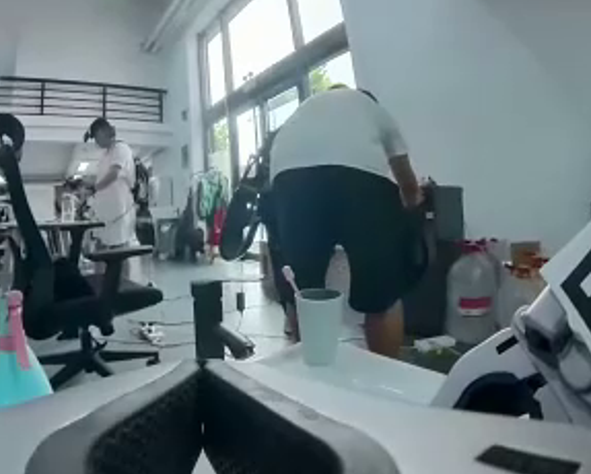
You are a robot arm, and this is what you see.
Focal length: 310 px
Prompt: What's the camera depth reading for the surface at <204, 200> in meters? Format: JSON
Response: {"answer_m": 4.98}

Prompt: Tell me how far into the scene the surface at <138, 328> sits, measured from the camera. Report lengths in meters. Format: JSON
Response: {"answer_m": 1.88}

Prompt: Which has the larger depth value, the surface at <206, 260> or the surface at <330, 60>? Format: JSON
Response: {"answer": "surface at <206, 260>"}

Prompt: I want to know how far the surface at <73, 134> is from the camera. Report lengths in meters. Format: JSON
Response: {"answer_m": 4.68}

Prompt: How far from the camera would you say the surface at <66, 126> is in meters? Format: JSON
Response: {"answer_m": 4.56}

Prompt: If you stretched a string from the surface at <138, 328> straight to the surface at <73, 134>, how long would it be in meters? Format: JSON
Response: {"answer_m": 4.92}

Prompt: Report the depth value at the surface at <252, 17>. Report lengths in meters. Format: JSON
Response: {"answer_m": 4.38}

